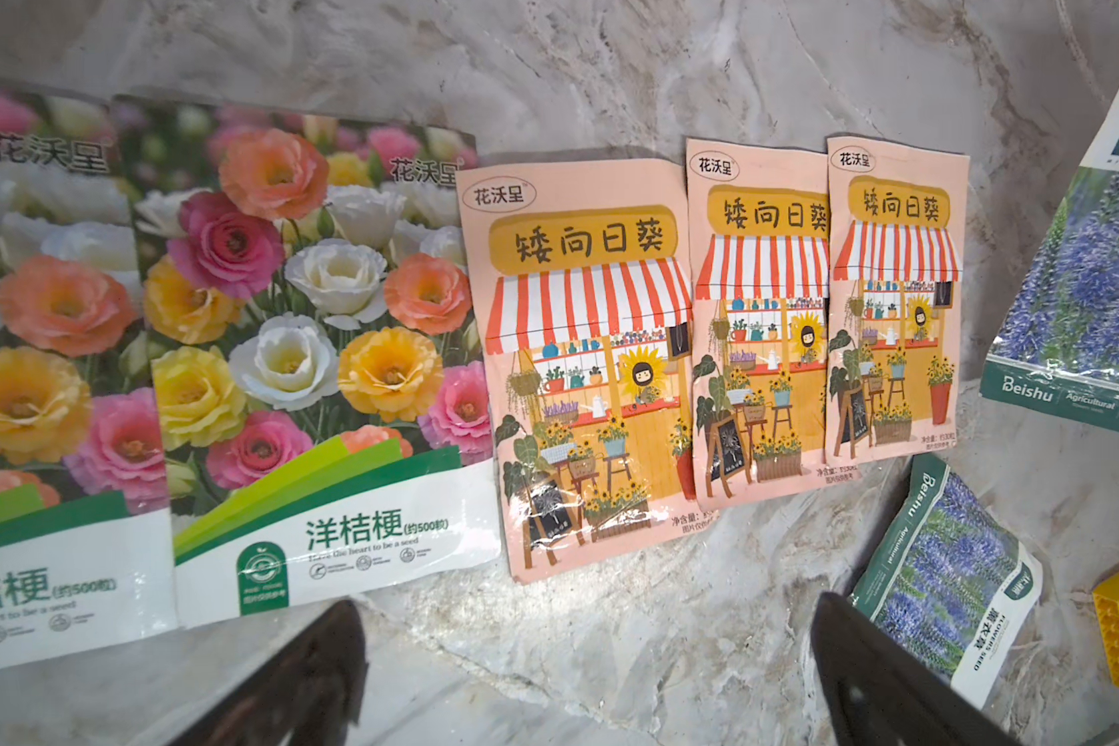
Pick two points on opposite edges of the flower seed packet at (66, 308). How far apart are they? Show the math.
Physical span: about 17.3 cm
Opposite edges: (66, 98), (66, 653)
Apparent span = 653 - 98 = 555 px
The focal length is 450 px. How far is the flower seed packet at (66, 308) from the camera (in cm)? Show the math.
Distance from the camera = focal length * physical span / apparent span = 450 * 17.3 / 555 = 14.0 cm
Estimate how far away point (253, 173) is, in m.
0.16
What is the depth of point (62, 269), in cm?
14.6
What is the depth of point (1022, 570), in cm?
32.3
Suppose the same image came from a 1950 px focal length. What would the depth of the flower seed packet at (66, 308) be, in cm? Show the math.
Distance from the camera = focal length * physical span / apparent span = 1950 * 17.3 / 555 = 60.8 cm
